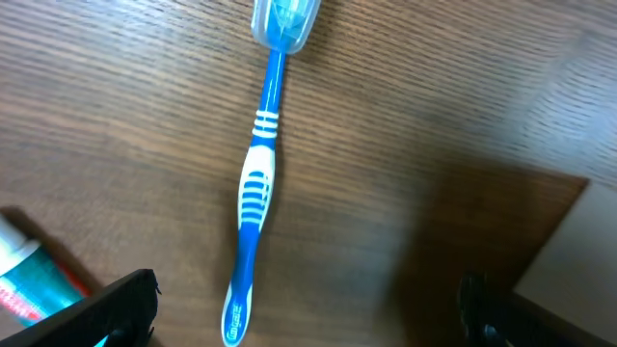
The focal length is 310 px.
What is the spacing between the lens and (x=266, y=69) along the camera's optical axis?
11.1 centimetres

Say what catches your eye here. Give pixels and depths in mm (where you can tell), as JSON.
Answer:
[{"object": "blue-and-white toothbrush", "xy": [255, 192], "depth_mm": 120}, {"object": "clear cap", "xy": [282, 21]}]

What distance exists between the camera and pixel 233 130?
12.3cm

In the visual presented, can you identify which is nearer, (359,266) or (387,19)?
(387,19)

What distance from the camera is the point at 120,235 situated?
13.8 centimetres

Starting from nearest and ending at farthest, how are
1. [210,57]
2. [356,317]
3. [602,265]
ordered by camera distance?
[210,57] < [602,265] < [356,317]

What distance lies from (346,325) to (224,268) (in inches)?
3.00

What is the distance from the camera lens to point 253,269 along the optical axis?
14.0 centimetres

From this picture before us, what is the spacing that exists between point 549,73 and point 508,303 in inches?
4.03

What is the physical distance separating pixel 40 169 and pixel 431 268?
182 mm

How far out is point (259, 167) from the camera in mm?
116

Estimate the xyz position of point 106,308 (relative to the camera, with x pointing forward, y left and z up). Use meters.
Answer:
(0.073, 0.048, -0.032)

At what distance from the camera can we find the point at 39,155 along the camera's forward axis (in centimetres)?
12.0

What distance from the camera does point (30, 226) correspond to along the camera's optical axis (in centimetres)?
13.2

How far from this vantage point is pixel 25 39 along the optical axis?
0.104m

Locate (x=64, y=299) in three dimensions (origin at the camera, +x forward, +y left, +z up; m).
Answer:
(0.133, 0.105, -0.054)

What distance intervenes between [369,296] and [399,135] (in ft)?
0.290

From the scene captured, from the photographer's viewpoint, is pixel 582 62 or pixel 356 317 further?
pixel 356 317
